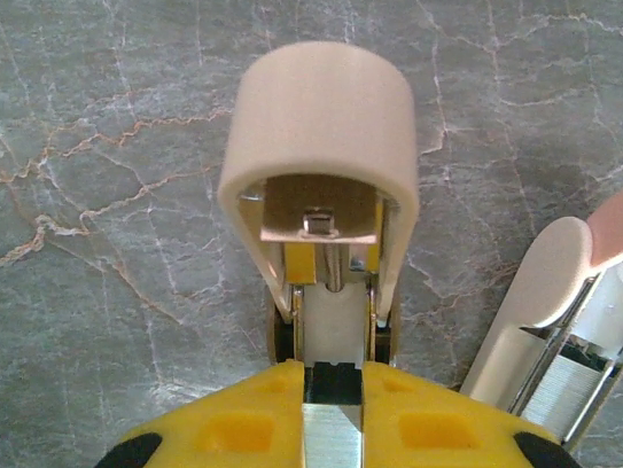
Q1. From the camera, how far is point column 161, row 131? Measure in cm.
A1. 11.5

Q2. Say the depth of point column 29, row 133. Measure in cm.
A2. 11.9

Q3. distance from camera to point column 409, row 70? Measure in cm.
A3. 10.7

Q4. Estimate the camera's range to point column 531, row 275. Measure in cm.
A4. 10.0

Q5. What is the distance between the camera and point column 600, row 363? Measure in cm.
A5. 9.3

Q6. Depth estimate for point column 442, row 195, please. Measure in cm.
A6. 11.0

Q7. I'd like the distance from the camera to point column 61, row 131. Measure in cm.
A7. 11.8

